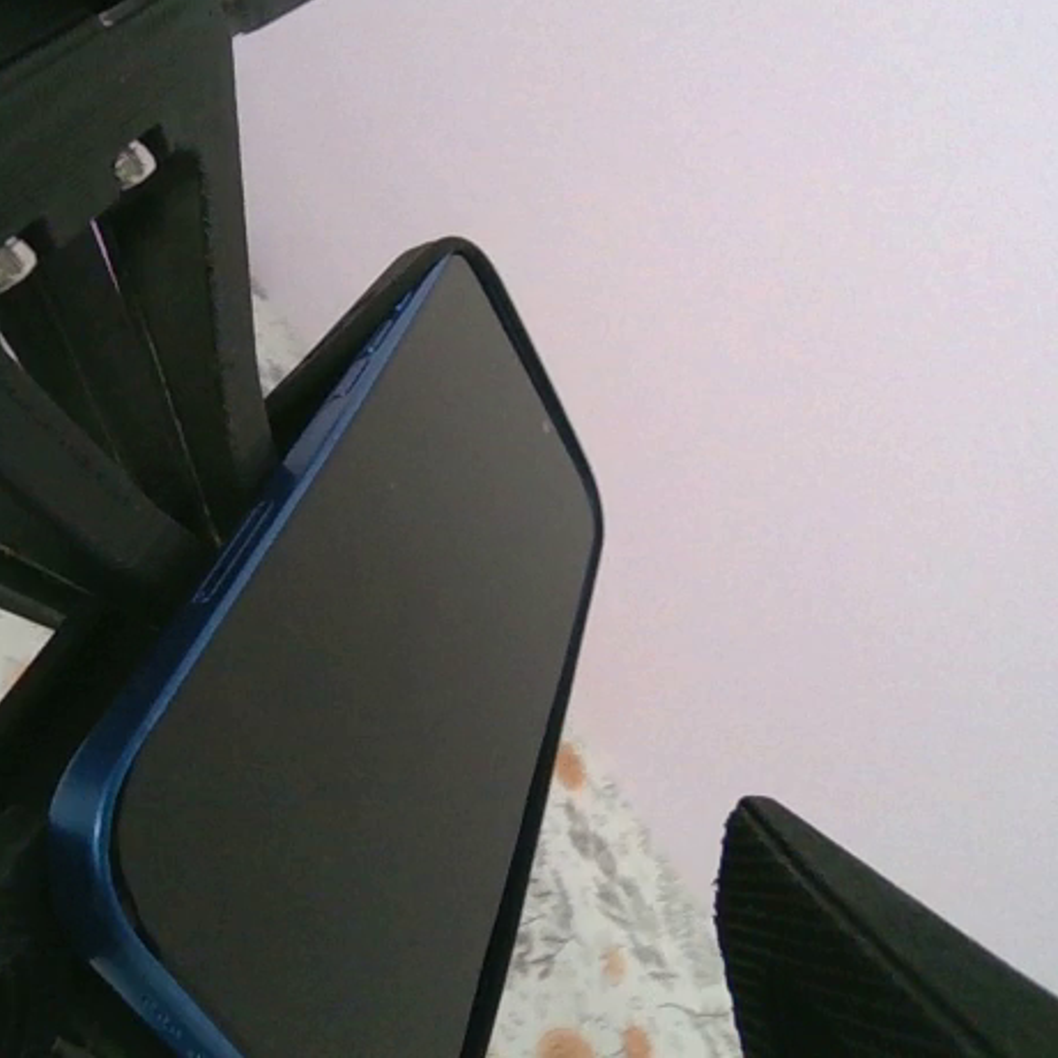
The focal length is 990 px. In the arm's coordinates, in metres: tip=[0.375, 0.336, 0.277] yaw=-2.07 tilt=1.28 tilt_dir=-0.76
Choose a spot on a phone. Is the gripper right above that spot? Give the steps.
Phone: pixel (295, 815)
Where the gripper would land: (300, 916)
Error right in the picture ≈ -0.003 m
Error up in the picture ≈ 0.010 m
Picture right, in the arm's axes = (cos(yaw), sin(yaw)) = (cos(-2.07), sin(-2.07)) = (-0.479, -0.878)
Picture up, in the arm's axes = (-sin(yaw), cos(yaw)) = (0.878, -0.479)
Move = error right × picture right + error up × picture up = -0.003 × (-0.479, -0.878) + 0.010 × (0.878, -0.479) = (0.010, -0.002) m
Goal = tip + move = (0.375, 0.336) + (0.010, -0.002) = (0.385, 0.334) m
Distance to move = √(0.010² + (-0.002)²) = 0.010 m
Lined up (within 0.02 m)? 0.010 < 0.02, so yes
